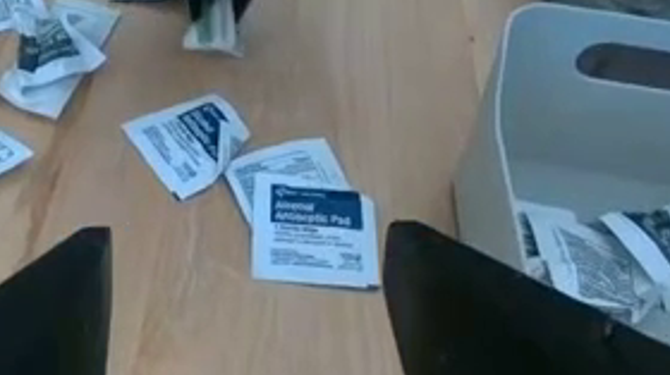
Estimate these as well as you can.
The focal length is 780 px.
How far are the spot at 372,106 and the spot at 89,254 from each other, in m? 0.295m
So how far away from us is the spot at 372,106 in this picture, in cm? 37.8cm
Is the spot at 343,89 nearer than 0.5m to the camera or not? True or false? true
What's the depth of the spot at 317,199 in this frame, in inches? 12.9in
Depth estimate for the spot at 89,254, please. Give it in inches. 3.6in
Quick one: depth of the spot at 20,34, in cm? 34.0cm
